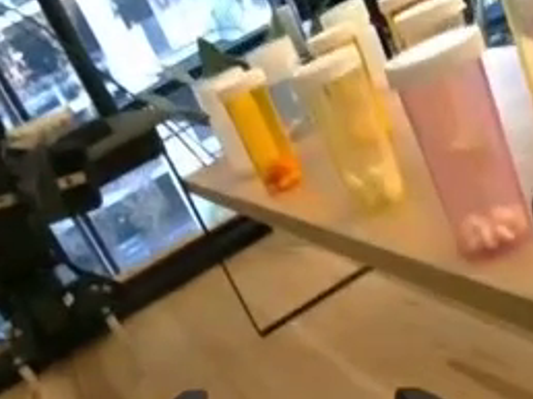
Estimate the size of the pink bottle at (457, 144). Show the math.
Actual size ≈ 6.5 cm
Endpoints: (430, 38), (486, 256)
Size in pixels = √((486 − 430)² + (256 − 38)²) = 225 px
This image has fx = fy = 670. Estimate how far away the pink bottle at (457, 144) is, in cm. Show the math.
Distance from the camera = focal length × actual size / size in pixels = 670 × 6.5 / 225 = 19.4 cm
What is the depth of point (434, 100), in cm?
19.3
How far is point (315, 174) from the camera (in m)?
0.354
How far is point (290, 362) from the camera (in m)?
0.501
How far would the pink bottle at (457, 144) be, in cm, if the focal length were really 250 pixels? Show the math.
Distance from the camera = focal length × actual size / size in pixels = 250 × 6.5 / 225 = 7.2 cm
